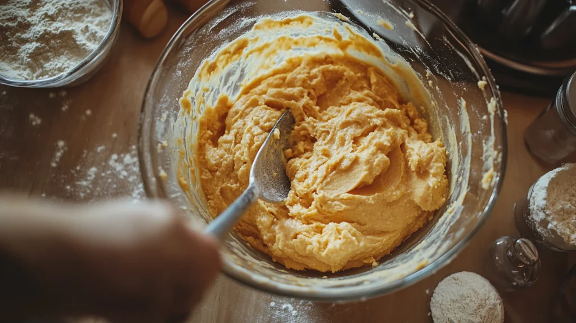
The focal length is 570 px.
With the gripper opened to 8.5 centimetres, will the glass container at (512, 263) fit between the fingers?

yes

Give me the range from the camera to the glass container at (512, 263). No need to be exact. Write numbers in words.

forty-five centimetres

